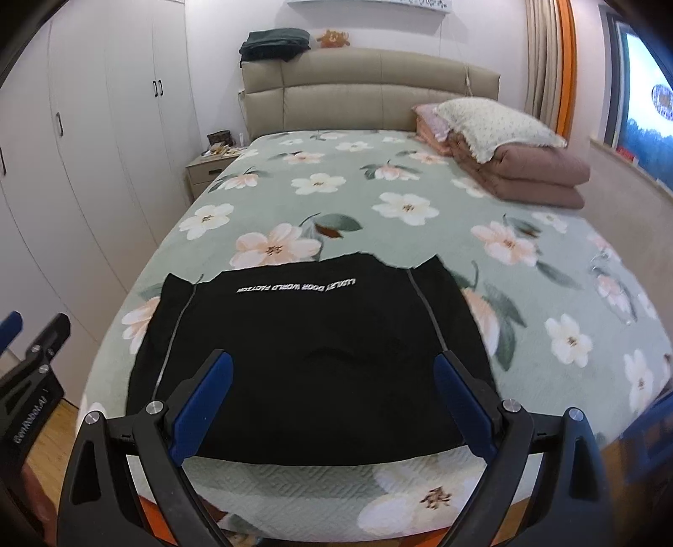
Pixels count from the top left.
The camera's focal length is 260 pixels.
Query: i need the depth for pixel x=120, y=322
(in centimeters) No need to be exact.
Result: Estimated at 42 cm.
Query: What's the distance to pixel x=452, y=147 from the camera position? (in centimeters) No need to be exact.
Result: Estimated at 110 cm.
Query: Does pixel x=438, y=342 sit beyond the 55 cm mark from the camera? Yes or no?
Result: No
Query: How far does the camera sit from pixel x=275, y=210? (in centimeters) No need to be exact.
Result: That's 72 cm.
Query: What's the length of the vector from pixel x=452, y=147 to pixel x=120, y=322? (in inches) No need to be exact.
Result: ~59 in
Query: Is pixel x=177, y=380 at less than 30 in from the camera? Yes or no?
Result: Yes
